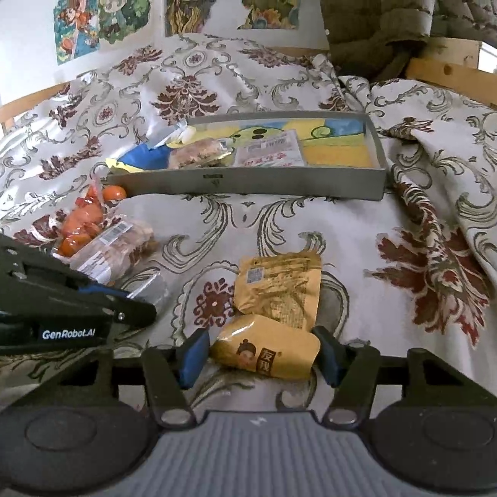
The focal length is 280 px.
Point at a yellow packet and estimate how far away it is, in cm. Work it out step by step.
Location: (257, 344)
Edge pixels: (258, 372), (272, 319)
Size in pixels = √((272 - 258)² + (372 - 319)²) = 55 px
Physical size ≈ 2.5 cm
Depth = focal length · physical size / size in pixels = 280 · 2.5 / 55 = 12.7 cm
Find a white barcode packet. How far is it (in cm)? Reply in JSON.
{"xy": [280, 150], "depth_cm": 34.4}
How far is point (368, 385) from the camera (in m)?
0.067
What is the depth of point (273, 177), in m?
0.277
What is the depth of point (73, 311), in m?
0.126
